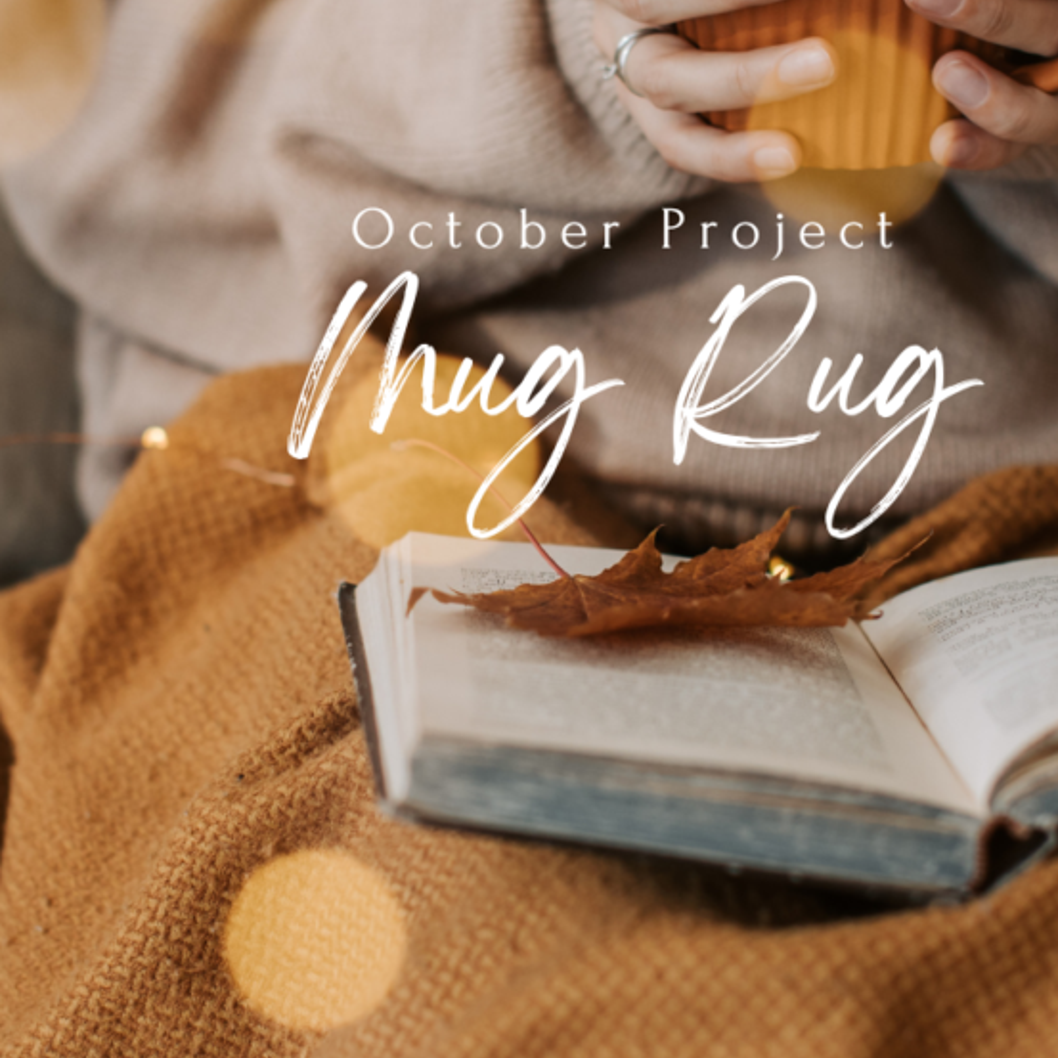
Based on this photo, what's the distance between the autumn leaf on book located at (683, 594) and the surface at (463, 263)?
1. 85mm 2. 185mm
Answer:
2. 185mm
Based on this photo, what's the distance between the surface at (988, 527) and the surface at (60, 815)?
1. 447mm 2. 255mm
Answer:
2. 255mm
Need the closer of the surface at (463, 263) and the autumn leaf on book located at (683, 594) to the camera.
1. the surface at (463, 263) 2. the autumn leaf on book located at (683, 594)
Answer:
2. the autumn leaf on book located at (683, 594)
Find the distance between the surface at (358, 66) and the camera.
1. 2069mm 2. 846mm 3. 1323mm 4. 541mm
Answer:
4. 541mm
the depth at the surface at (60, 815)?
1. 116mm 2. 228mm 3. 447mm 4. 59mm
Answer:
3. 447mm
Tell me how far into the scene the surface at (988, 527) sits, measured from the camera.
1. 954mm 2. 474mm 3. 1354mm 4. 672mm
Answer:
2. 474mm
